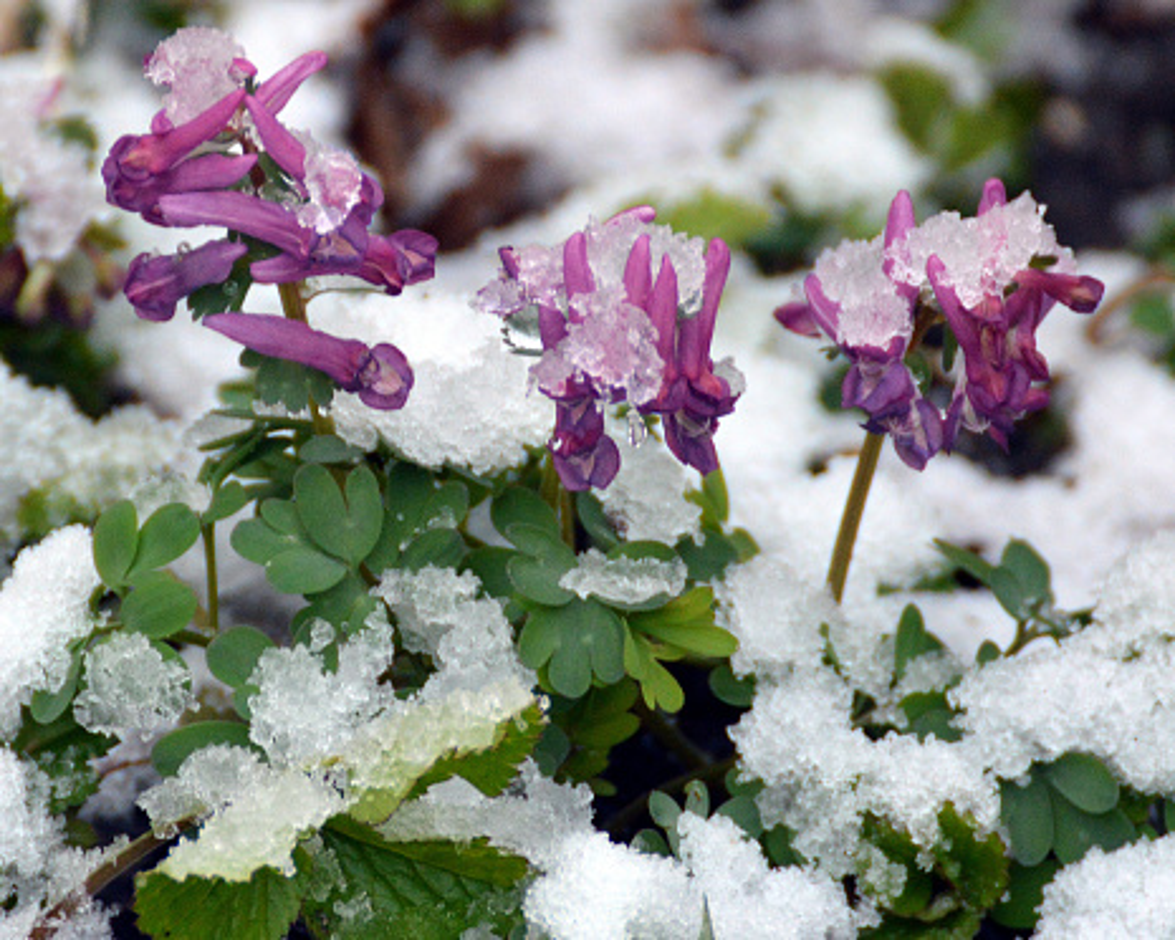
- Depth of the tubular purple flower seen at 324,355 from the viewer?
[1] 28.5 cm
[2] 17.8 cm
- [2] 17.8 cm
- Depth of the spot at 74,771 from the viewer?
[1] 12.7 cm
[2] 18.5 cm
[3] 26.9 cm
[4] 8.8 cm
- [2] 18.5 cm
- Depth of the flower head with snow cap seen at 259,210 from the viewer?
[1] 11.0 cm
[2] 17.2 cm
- [2] 17.2 cm
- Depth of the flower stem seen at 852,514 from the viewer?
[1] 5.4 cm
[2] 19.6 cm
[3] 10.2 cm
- [2] 19.6 cm
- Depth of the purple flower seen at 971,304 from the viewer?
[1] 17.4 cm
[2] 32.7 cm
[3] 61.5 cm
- [1] 17.4 cm
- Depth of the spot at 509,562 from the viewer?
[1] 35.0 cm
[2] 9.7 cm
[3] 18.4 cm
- [3] 18.4 cm
